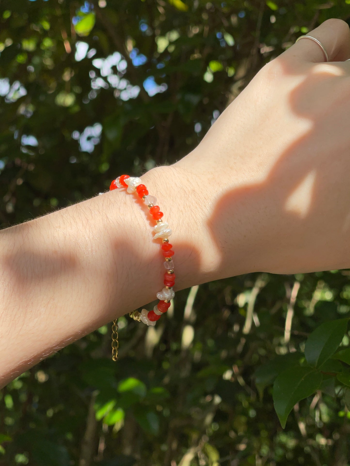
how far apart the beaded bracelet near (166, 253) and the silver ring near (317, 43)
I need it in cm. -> 12.6 cm
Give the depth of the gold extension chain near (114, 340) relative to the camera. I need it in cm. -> 29.6 cm
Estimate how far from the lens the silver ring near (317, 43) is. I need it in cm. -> 29.6 cm
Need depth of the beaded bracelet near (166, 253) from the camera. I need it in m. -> 0.266 m
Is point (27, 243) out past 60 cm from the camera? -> no
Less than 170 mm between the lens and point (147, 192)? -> no
